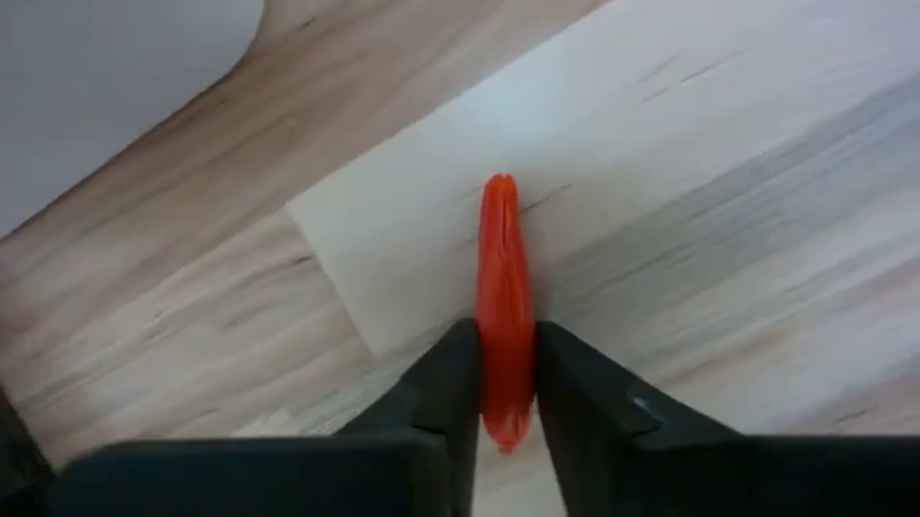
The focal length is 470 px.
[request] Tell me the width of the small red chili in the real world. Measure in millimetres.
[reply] 12
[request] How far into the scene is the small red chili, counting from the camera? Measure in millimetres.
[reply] 99
